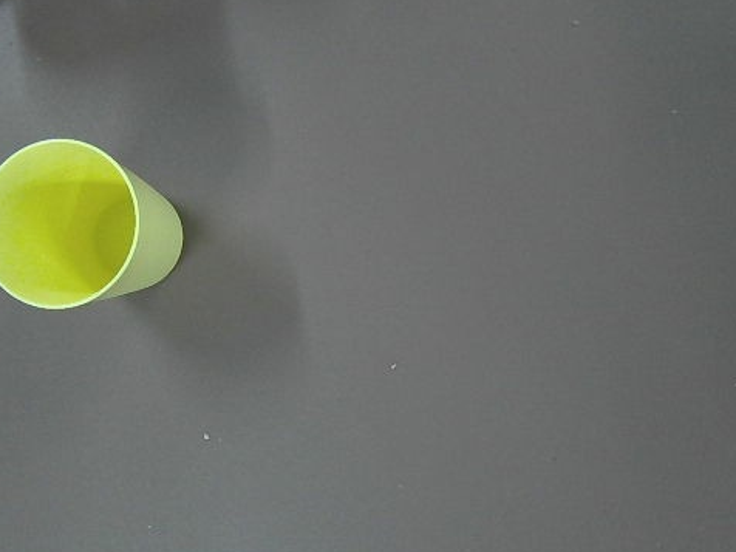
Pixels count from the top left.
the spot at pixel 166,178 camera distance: 39.2 centimeters.
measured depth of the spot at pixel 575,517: 36.1 centimeters.
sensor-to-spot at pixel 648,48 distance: 36.7 centimeters.
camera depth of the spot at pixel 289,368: 38.0 centimeters.
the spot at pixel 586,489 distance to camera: 36.1 centimeters.
